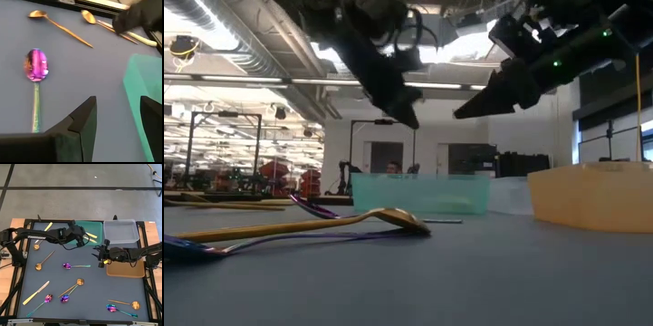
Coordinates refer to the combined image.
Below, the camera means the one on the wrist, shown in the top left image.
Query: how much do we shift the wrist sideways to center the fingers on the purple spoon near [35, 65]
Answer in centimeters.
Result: 13.4 centimeters to the left.
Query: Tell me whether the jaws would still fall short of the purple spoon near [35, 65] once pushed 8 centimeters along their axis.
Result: Yes.
